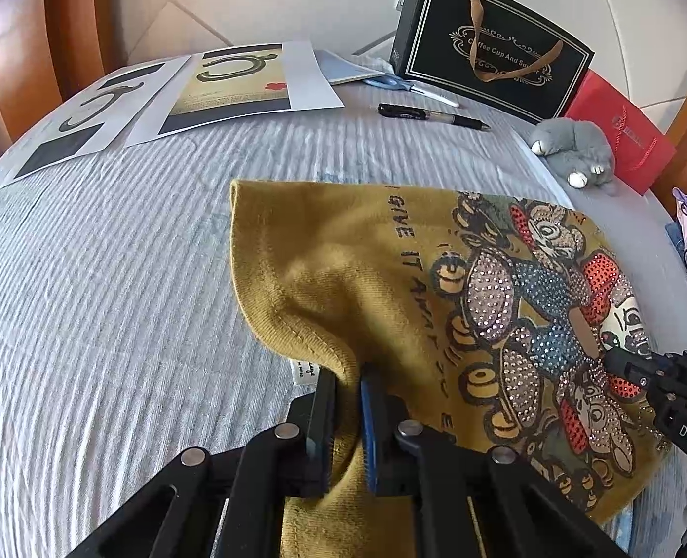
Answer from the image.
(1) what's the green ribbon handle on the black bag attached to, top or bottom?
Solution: handle is brown/tan, not green; at the top
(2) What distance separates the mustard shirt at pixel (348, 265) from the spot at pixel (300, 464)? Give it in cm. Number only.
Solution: 8.3
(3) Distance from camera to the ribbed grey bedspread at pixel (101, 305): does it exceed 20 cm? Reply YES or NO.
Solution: NO
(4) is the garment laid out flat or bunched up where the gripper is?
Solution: It's bunched up and creased at the gripper jaws.
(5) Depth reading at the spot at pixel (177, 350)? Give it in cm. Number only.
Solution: 12.6
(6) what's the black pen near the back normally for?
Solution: It's used for writing on paper.
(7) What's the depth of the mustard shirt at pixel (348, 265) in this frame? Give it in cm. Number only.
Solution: 13.0
